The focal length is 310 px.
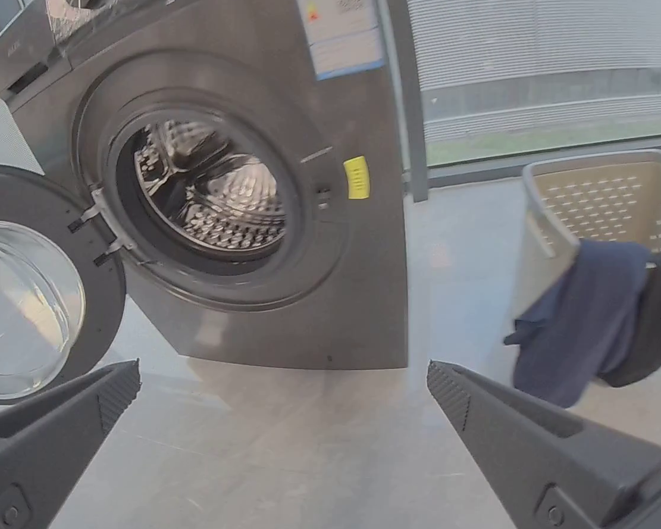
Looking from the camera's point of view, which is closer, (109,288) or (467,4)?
(109,288)

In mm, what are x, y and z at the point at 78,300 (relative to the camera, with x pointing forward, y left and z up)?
(438, 435, -82)

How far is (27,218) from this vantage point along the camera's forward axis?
0.331 m

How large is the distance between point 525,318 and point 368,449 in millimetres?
367

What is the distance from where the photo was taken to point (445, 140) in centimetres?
110.2

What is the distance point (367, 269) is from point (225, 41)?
0.350m

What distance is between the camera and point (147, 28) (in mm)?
231

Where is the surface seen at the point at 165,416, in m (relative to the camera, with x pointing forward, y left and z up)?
(0.672, 0.388, -0.393)

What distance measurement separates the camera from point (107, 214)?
0.448 meters

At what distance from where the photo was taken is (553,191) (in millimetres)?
549

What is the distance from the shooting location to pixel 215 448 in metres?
0.608

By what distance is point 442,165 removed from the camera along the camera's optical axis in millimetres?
1158

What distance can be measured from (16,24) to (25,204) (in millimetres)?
274

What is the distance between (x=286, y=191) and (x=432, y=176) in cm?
89.8

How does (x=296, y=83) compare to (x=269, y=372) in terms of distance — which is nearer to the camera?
(x=296, y=83)

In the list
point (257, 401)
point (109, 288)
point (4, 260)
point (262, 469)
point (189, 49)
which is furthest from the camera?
point (257, 401)

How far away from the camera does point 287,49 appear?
254 mm

